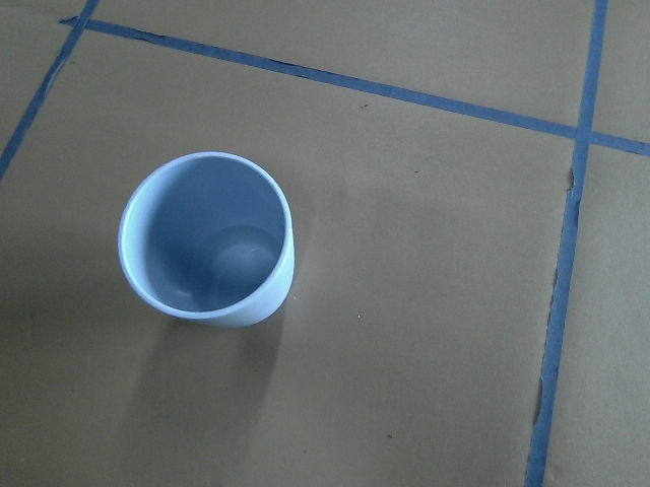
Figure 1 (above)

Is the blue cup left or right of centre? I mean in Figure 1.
Left

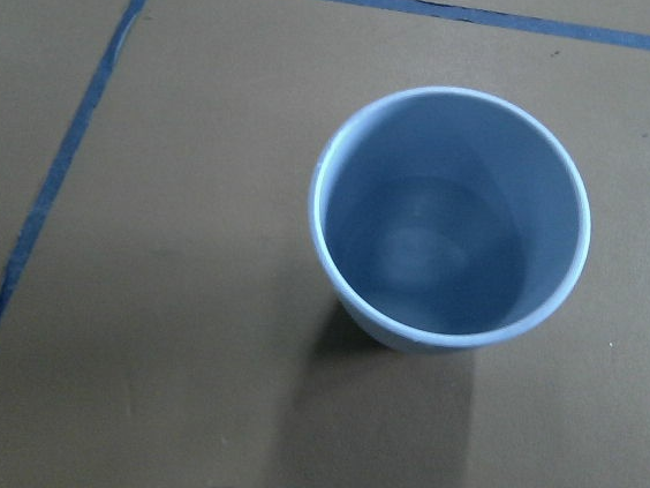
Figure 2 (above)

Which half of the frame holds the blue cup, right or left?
Right

